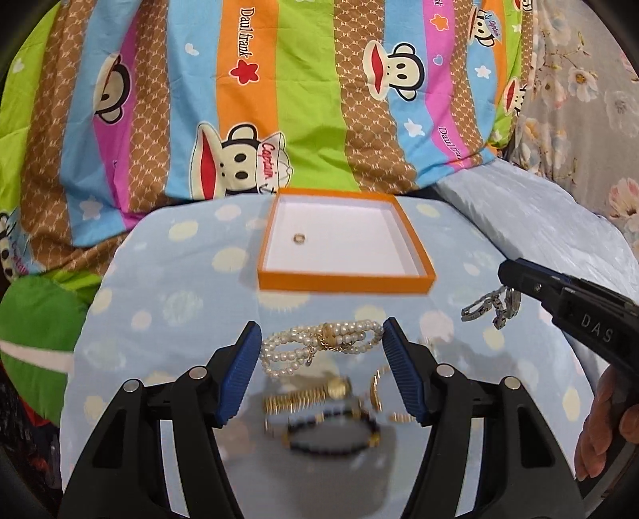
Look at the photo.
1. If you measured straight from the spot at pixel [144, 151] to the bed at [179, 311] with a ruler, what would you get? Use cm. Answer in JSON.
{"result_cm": 42.0}
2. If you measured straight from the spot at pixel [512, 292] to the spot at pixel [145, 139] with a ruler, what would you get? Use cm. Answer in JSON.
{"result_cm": 67.0}
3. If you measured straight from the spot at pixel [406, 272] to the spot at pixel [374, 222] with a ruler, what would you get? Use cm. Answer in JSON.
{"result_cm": 11.7}
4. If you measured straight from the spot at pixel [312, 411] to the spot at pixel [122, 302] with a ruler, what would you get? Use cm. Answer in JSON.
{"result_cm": 26.1}
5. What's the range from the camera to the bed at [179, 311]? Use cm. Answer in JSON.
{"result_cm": 24.1}
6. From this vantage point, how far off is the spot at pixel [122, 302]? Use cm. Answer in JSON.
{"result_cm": 23.6}
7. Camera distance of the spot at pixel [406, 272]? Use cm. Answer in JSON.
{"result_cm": 31.7}
